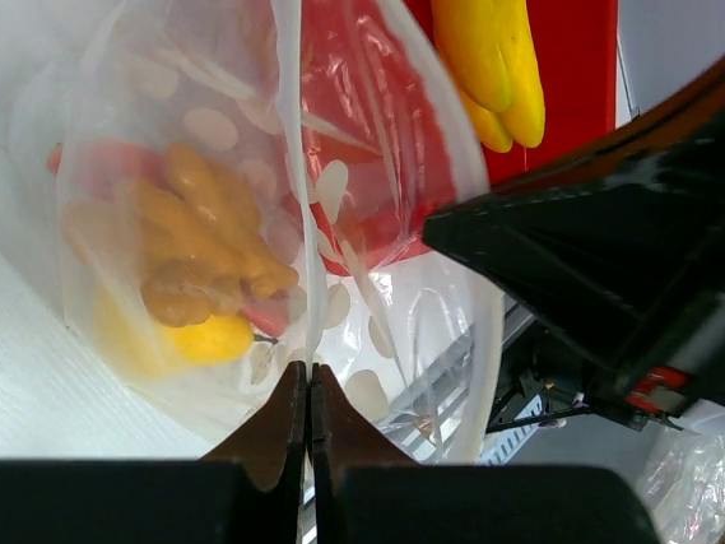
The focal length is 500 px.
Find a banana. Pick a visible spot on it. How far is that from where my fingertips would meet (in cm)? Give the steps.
Where the fingertips would meet: at (312, 375), depth: about 14.9 cm
Banana: at (465, 28), depth: about 34.1 cm
Forward = object depth - fingertip depth = 34.1 - 14.9 = 19.2 cm
Right of the fingertips: about 10.3 cm
Down from the fingertips: about -21.5 cm
Distance = sqrt(forward^2 + right^2 + down^2) = sqrt(19.2^2 + 10.3^2 + (-21.5)^2) = 30.6 cm
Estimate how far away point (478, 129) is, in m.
0.407
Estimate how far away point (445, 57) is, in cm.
37.1
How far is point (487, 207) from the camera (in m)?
0.160
